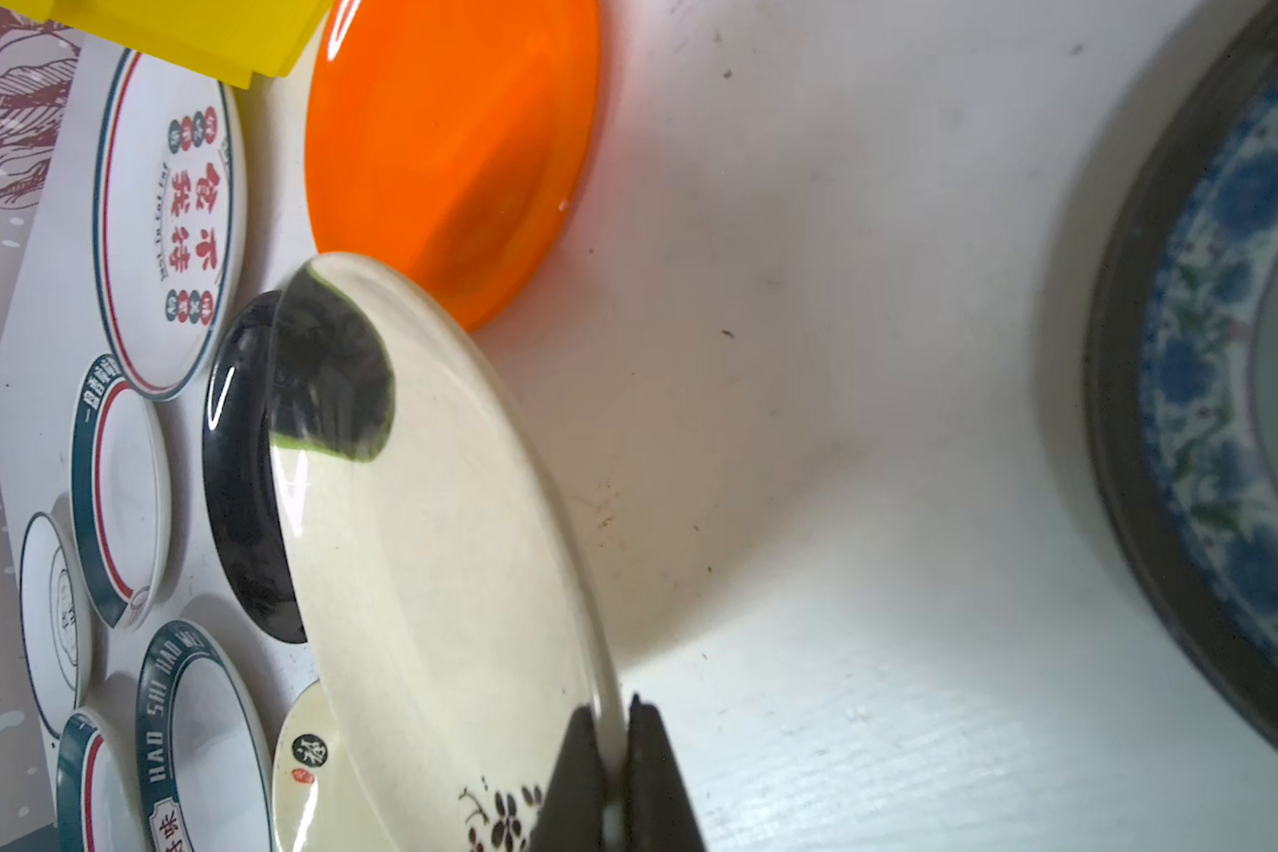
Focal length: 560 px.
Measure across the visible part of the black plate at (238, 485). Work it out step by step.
Real span ≈ 14.1 cm
Edge pixels: (235, 318), (260, 628)
Span in pixels = √((260 - 235)² + (628 - 318)²) = 311 px
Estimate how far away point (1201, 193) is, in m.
0.097
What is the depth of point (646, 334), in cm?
16.9
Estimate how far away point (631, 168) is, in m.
0.170
